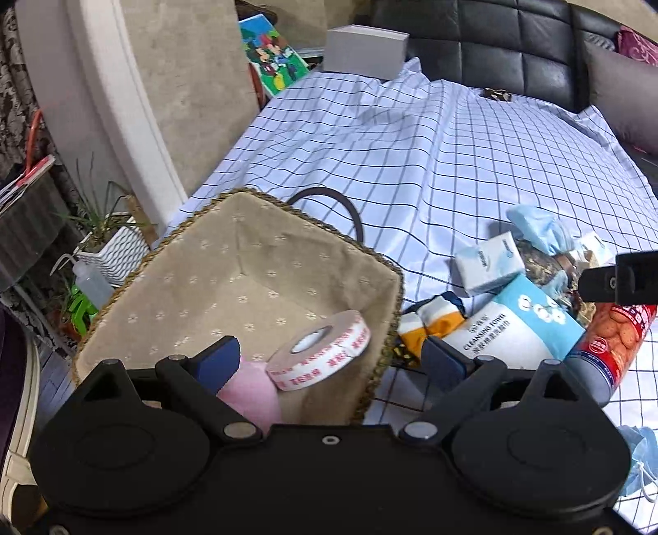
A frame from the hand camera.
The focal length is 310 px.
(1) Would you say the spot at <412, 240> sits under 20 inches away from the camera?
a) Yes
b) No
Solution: a
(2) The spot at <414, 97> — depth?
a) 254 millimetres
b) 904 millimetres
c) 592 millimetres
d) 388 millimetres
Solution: c
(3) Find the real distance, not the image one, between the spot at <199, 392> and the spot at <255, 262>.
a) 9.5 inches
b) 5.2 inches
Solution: a
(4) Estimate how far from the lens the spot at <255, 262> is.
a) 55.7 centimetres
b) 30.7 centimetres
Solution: b
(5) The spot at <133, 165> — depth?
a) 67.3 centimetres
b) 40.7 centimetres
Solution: b
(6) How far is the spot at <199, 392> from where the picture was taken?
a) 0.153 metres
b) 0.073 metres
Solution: b
